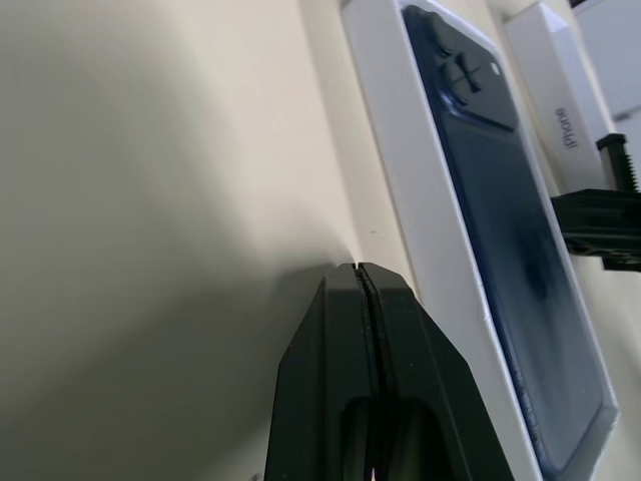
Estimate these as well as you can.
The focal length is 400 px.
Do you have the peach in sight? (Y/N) N
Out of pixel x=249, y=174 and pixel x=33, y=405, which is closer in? Pixel x=33, y=405
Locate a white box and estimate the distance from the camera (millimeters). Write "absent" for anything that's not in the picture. x=421, y=180, 120 mm
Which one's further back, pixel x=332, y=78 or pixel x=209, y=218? Pixel x=332, y=78
